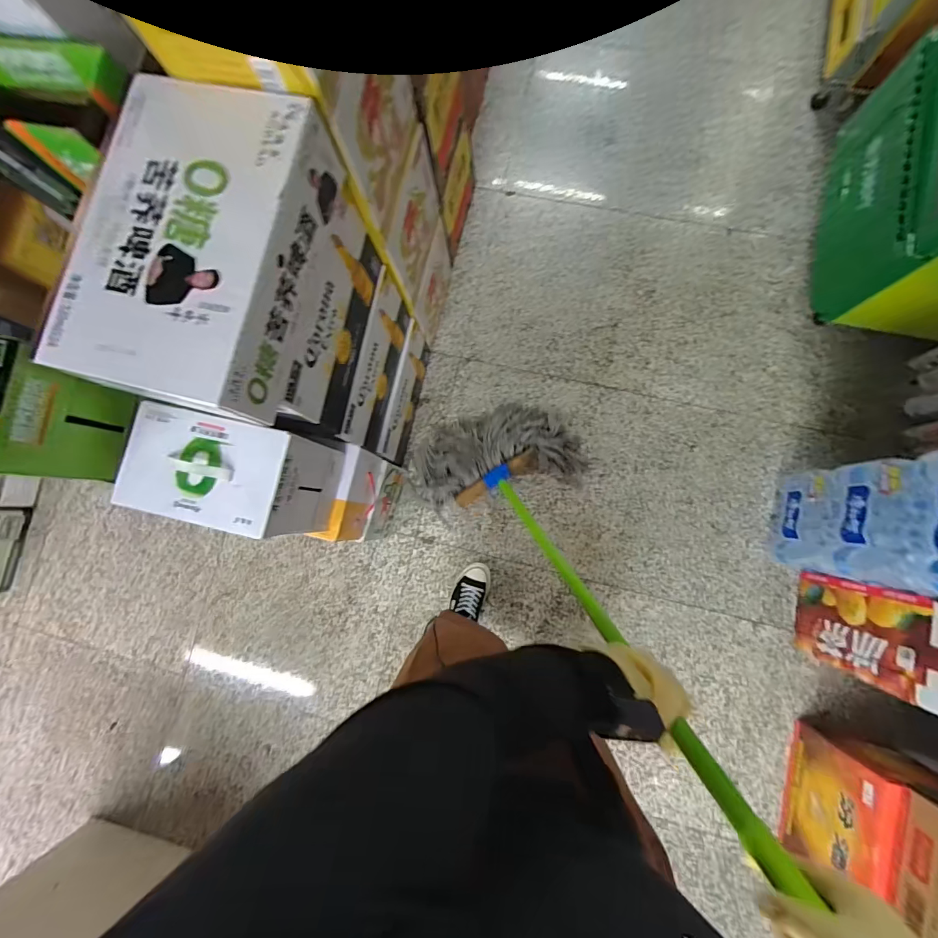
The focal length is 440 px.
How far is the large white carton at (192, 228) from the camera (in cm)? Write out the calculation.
Opposite edges: (251, 91), (152, 398)
Real size ≈ 45.3 cm
Apparent size = √((251 − 152)² + (398 − 91)²) = 323 px
Distance from the camera = focal length × real size ÷ apparent size = 440 × 45.3 ÷ 323 = 61.7 cm
